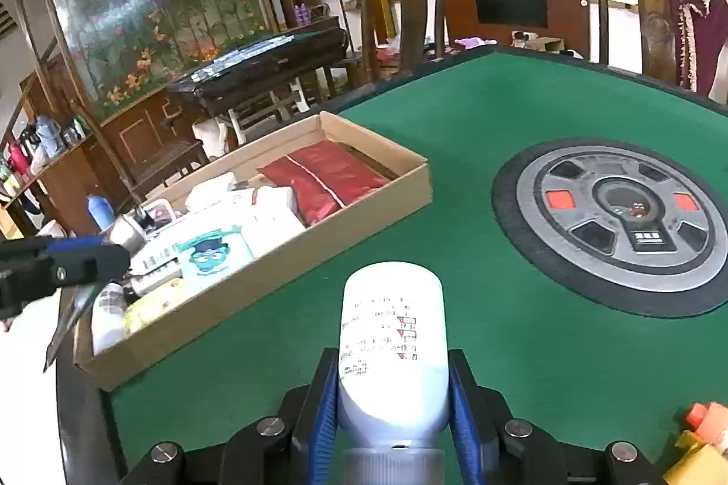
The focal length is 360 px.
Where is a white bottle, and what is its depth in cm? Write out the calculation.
Position in the image: (391, 323)
Edges: (338, 392), (448, 394)
Apparent size = sqrt((448 - 338)**2 + (394 - 392)**2) = 110 px
Real size ~ 3.1 cm
Distance = focal length * real size / apparent size = 360 * 3.1 / 110 = 10.1 cm
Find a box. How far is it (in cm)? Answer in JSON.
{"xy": [277, 271], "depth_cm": 23.1}
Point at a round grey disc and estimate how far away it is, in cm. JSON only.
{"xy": [619, 226], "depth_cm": 22.6}
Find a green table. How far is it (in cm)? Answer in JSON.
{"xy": [512, 359], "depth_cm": 17.7}
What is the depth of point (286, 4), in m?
2.63
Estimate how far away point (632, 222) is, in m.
0.23
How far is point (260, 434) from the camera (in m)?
0.07
